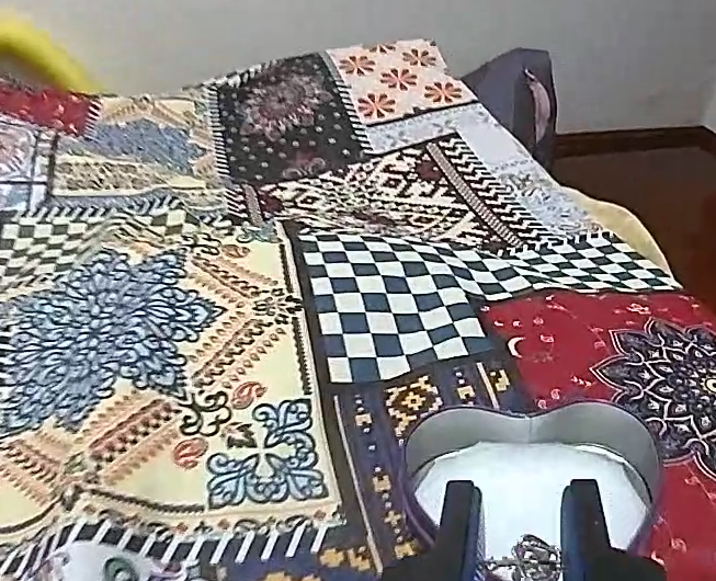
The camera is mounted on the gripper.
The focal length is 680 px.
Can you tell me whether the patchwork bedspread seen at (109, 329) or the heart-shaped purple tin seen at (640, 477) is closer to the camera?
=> The heart-shaped purple tin, I think.
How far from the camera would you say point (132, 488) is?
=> Estimated at 25.4 centimeters.
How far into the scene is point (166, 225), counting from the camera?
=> That's 52.0 centimeters.
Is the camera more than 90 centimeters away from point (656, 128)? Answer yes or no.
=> yes
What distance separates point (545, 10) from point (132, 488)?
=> Around 163.1 centimeters.
